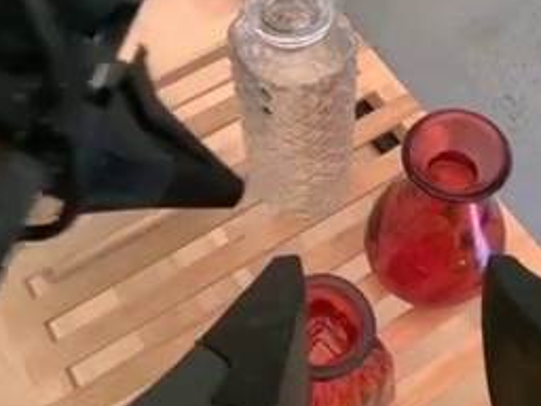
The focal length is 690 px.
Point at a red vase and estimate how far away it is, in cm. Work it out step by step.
Position in the image: (436, 223)
Edges: (392, 185), (504, 236)
Size in the image = sqrt((504 - 392)^2 + (236 - 185)^2) = 123 px
True size: about 5.5 cm
Distance = focal length * true size / size in the image = 690 * 5.5 / 123 = 30.9 cm
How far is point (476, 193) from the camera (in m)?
0.268
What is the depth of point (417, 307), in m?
0.348
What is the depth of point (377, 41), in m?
1.707
